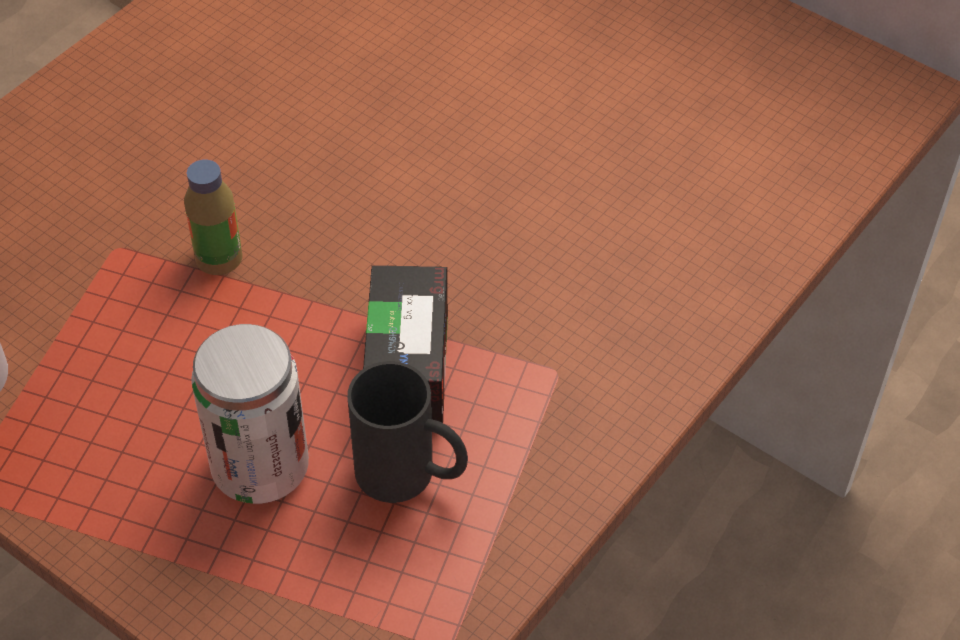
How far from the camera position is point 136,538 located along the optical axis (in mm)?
1376

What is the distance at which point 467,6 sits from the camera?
5.875 ft

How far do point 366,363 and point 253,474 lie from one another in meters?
0.135

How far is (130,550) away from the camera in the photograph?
1370 millimetres

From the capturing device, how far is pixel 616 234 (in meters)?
1.589

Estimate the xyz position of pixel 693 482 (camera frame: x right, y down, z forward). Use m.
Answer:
(0.304, 0.232, 2.353)

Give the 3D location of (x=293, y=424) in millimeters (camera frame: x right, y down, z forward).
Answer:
(-151, 85, 1339)

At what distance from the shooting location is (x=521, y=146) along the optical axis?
5.449 ft

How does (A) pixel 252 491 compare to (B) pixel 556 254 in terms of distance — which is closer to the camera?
(A) pixel 252 491

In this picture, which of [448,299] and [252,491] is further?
[448,299]

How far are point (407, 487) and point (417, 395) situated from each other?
0.261 feet

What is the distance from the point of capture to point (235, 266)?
61.27 inches

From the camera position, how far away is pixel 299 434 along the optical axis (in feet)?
4.466

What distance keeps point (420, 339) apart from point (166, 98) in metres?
0.462

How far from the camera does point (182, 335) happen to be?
1509mm

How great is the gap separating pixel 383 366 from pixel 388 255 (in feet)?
0.781
